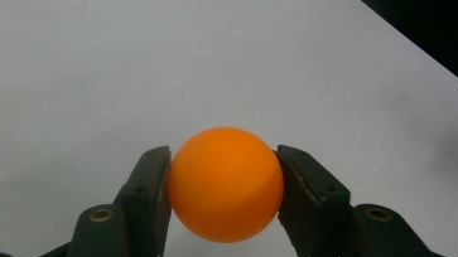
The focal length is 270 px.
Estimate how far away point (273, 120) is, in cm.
25.7
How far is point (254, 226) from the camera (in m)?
0.08
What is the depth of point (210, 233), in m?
0.08
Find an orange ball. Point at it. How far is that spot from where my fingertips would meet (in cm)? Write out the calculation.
Where the fingertips would meet: at (220, 169), depth ≈ 11.4 cm
Orange ball: at (225, 182), depth ≈ 6.9 cm
Forward = object depth − fingertip depth = 6.9 − 11.4 = -4.5 cm
Right of the fingertips ≈ -0.3 cm
Down from the fingertips ≈ 0.0 cm
Distance = √(forward² + right² + down²) = √((-4.5)² + (-0.3)² + 0.0²) = 4.5 cm
